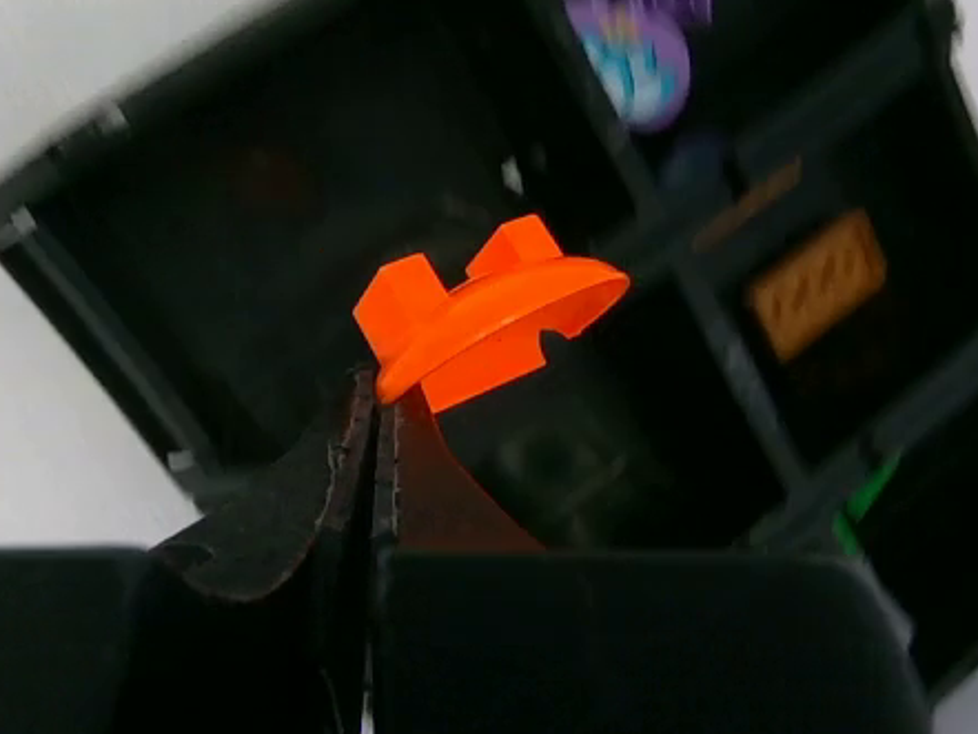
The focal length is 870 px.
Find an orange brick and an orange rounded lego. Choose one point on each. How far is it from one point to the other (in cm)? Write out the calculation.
Orange brick: pixel (817, 282), depth ≈ 37.9 cm
Orange rounded lego: pixel (489, 324), depth ≈ 12.7 cm
Gap in the image plane ≈ 16.6 cm
Depth gap = 37.9 - 12.7 = 25.2 cm
Straight-line distance = sqrt(gap in the image plane^2 + depth gap^2) = sqrt(16.6^2 + 25.2^2) = 30.2 cm
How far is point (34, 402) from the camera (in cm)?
30.4
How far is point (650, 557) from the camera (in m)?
0.033
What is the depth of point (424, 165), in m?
0.327
